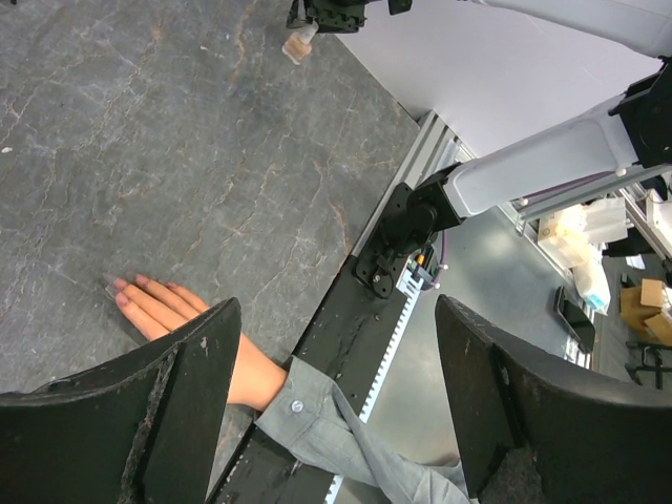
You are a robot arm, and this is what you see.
[request] How far off is the point at column 154, row 429 from whoever took this picture (mm)?
[reply] 81 millimetres
[request] Determine whether the point at column 236, row 314 is located at a distance greater than 270 millimetres from the camera. Yes or no?
[reply] No
[request] Depth of the point at column 108, row 255 from the viewer (mm)?
[reply] 408 millimetres
[request] Where along the depth axis is the point at column 154, row 29, counting from the camera (mm)?
[reply] 505 millimetres
[request] whats closer to the camera the point at column 509, row 227 or the point at column 310, row 203
[reply] The point at column 310, row 203
